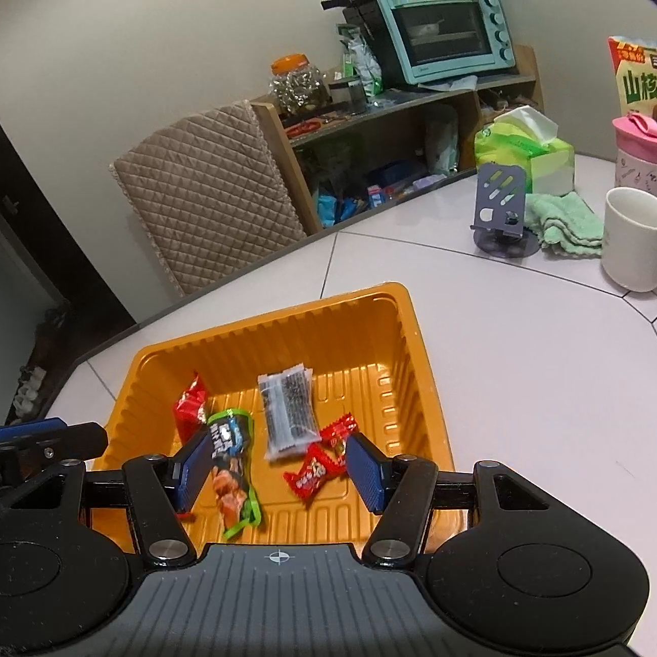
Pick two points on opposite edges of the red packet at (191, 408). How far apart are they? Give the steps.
True span ≈ 3.0 cm
Endpoints: (173, 408), (205, 408)
Span in the image = 205 - 173 = 32 px
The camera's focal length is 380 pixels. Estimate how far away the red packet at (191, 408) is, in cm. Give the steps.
Depth = focal length × true span / span in the image = 380 × 3.0 / 32 = 35.6 cm
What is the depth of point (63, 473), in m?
0.078
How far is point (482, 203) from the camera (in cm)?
35.5
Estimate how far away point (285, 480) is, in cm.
26.8
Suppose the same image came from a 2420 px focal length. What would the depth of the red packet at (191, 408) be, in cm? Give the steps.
Depth = focal length × true span / span in the image = 2420 × 3.0 / 32 = 226.9 cm
